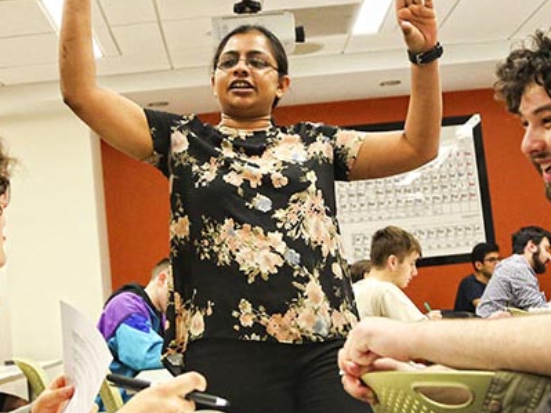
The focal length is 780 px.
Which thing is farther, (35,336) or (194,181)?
(35,336)

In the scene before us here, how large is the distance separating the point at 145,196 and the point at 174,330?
19.1 ft

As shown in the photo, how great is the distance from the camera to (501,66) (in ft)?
5.39

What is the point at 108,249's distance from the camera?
23.9 feet

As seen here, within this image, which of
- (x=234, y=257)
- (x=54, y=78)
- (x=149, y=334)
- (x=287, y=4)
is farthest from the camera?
(x=54, y=78)

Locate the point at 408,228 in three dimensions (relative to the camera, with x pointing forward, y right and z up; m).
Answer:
(7.23, 1.23, -0.20)

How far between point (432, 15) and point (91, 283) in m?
5.38

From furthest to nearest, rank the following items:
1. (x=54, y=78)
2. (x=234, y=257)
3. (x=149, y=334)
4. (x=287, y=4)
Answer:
(x=54, y=78) → (x=287, y=4) → (x=149, y=334) → (x=234, y=257)

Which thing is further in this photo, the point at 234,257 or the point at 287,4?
the point at 287,4

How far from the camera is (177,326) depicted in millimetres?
1614

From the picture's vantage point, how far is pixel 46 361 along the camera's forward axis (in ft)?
21.6

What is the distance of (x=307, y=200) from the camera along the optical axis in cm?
161

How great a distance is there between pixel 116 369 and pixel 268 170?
2124mm

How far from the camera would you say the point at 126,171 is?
7359mm

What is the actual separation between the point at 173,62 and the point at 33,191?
172 cm

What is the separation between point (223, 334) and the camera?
59.3 inches

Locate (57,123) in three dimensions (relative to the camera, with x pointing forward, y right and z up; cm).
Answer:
(672, -190, 72)

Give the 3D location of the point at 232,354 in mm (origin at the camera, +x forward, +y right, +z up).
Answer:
(1498, -82, -283)

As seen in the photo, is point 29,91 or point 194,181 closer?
point 194,181

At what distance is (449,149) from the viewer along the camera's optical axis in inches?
289

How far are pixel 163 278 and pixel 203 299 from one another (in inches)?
94.6

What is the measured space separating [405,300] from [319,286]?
2.74 m

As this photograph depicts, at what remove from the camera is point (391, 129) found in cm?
719
